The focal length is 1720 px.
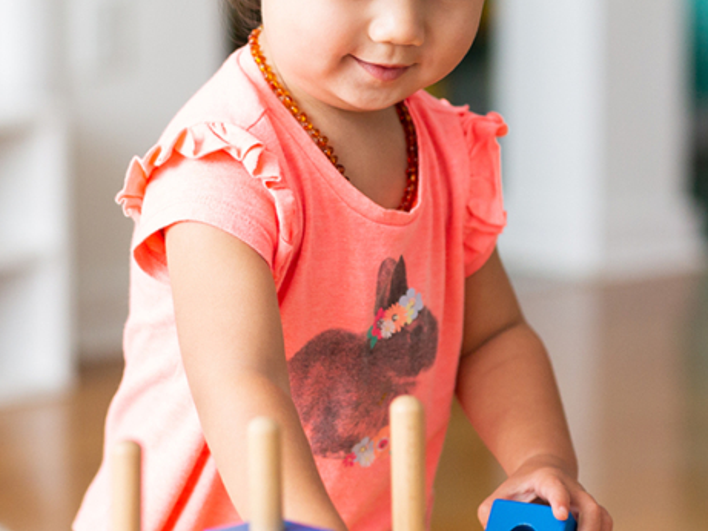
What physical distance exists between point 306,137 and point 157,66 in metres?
2.17

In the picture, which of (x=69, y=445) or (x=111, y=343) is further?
(x=111, y=343)

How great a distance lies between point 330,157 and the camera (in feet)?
2.83

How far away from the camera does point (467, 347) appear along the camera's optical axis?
97 cm

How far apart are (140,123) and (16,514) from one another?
992 millimetres

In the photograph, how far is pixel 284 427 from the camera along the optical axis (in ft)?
2.43

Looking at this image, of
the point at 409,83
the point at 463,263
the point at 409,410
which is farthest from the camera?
the point at 463,263

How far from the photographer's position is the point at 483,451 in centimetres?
242

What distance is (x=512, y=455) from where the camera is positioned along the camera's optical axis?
89 centimetres

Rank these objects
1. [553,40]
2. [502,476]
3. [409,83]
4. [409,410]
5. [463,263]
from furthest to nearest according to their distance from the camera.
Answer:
[553,40] > [502,476] > [463,263] > [409,83] > [409,410]

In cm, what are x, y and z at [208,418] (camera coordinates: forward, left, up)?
(76, 6, -7)

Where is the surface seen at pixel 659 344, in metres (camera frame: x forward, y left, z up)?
(3.00, -0.53, -0.14)

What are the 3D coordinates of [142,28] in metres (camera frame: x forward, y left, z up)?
(2.95, 0.37, 0.41)

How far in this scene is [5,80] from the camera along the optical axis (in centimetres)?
286

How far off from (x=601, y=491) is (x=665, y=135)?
5.40 ft

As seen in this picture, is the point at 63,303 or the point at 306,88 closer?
the point at 306,88

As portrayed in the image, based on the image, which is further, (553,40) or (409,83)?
(553,40)

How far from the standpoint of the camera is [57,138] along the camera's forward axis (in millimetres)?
2688

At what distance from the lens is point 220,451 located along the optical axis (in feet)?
2.46

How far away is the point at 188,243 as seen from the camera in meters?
0.79

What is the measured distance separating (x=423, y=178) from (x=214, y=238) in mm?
157

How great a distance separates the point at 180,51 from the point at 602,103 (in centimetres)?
103
